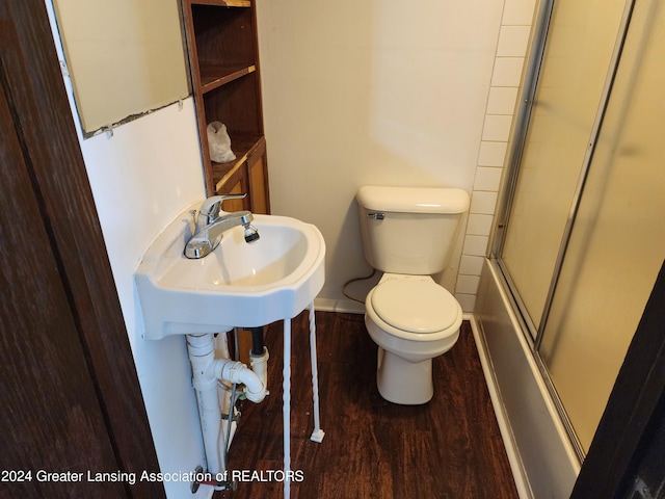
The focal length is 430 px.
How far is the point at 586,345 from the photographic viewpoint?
4.02 feet

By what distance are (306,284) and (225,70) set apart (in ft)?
3.31

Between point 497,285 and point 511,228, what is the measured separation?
26 cm

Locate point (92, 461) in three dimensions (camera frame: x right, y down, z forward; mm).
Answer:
(-375, 331, 675)

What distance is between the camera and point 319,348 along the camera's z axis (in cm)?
206

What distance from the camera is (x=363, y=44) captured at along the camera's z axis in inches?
68.9

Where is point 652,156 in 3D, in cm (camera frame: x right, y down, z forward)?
(76, -22, 102)

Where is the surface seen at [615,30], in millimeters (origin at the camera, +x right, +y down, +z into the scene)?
(795, -614, 1212)

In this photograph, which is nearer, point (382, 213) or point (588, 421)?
point (588, 421)

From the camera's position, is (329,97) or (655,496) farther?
(329,97)

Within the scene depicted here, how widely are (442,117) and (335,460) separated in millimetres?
1418

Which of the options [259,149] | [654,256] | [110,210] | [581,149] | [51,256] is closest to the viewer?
[51,256]

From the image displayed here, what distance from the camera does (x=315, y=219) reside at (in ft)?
6.89

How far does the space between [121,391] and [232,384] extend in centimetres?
60

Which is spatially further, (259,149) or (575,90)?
(259,149)

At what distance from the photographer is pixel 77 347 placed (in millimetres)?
625

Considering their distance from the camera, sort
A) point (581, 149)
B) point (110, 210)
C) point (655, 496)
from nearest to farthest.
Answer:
point (655, 496), point (110, 210), point (581, 149)

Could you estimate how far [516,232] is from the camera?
6.11 feet

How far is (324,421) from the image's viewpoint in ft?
5.49

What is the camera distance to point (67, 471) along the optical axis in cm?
60

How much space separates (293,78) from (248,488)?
5.17 ft

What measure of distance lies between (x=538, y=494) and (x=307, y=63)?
1763 mm

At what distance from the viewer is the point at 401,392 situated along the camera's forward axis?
1729 millimetres
